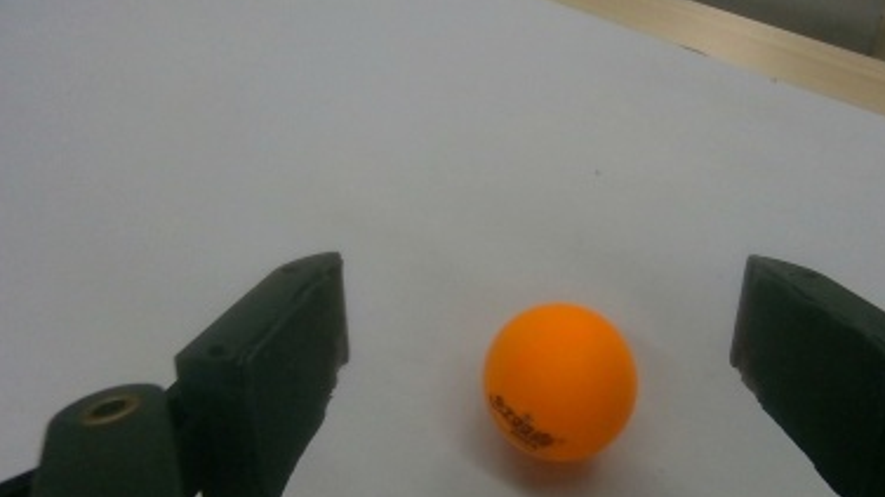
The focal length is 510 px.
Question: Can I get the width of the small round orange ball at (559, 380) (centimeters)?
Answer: 3.8 cm

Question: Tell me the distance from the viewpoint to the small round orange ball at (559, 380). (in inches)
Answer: 4.8 in

